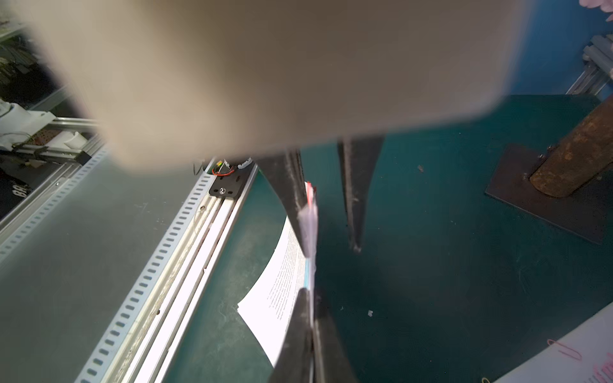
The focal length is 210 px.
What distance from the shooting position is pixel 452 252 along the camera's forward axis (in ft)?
1.11

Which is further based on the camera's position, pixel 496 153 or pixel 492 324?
pixel 496 153

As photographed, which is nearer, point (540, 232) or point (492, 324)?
point (492, 324)

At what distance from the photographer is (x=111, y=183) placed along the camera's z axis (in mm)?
551

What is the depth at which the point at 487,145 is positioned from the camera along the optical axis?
1.495 feet

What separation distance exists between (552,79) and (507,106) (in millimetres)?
104

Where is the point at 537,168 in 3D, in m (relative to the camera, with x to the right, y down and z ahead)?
(0.406, -0.017, 0.377)

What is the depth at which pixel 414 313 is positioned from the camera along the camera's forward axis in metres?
0.30

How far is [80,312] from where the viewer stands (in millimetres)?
367

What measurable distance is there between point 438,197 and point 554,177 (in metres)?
0.16

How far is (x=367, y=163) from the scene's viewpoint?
77 millimetres

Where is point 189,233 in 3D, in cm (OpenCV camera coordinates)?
(-23.6, 10.3, 43.1)

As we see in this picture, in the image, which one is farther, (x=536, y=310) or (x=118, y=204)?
(x=118, y=204)

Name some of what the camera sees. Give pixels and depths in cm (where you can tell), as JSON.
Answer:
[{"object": "black plate", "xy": [546, 198], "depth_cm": 36.4}, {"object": "red paperclip", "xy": [310, 192]}]

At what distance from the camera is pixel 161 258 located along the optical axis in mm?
407

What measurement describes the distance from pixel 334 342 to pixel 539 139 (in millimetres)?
617

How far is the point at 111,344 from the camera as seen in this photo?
331 mm

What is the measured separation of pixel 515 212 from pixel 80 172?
100.8 cm
